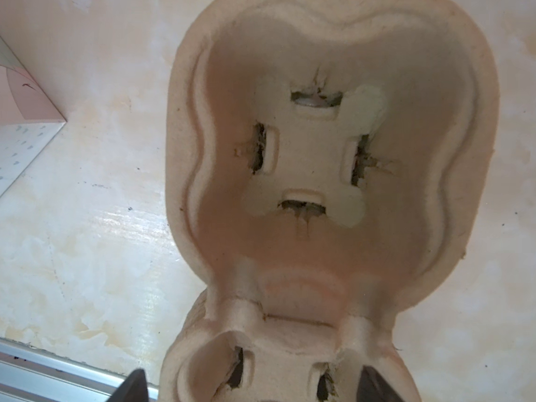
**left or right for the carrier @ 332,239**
Right.

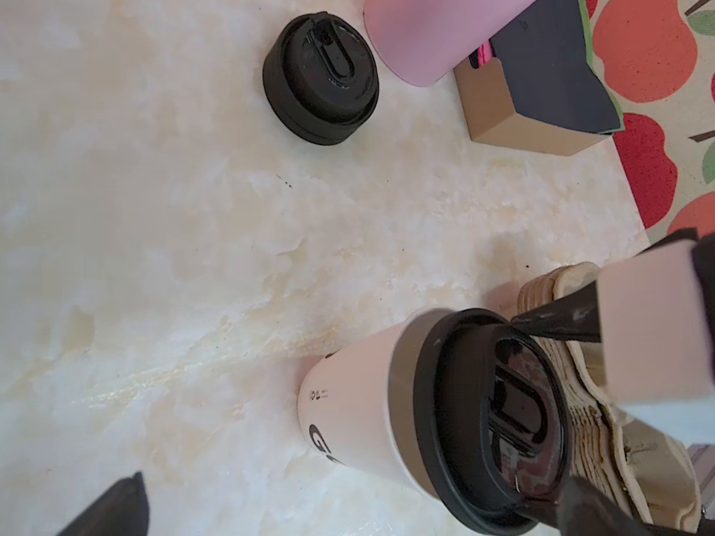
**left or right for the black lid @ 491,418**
Right.

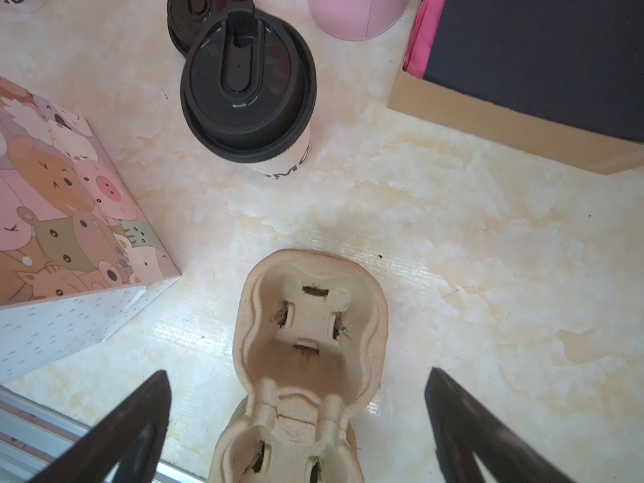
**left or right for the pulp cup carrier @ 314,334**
Right.

